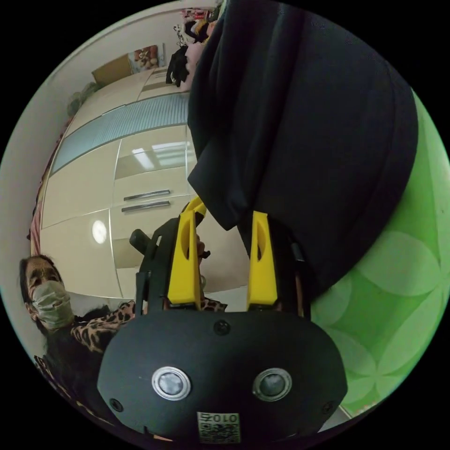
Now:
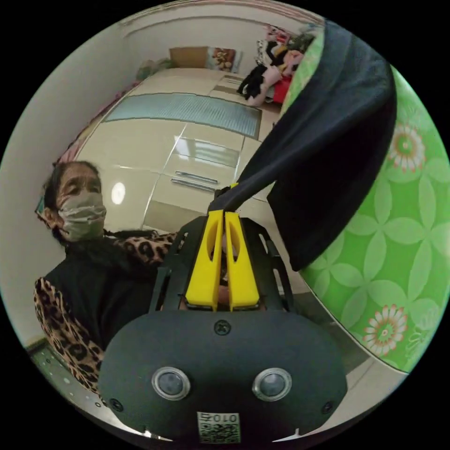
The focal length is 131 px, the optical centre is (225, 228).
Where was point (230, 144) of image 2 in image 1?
[173, 141]
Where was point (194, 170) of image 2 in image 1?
[142, 189]
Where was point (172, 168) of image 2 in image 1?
[120, 197]
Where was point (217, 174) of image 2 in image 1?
[168, 182]
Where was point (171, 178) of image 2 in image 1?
[121, 208]
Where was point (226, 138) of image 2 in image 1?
[167, 136]
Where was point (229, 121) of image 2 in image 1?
[167, 116]
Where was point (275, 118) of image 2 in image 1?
hidden
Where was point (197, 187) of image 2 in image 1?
[150, 206]
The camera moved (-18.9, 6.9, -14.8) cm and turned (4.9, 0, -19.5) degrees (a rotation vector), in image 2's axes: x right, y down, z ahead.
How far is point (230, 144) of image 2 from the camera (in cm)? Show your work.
Match in image 1: (173, 141)
Lens distortion: too large to triangulate
Depth ≈ 95.8 cm
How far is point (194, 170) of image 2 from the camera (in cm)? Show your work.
Match in image 1: (142, 189)
Lens distortion: too large to triangulate
Depth ≈ 86.8 cm
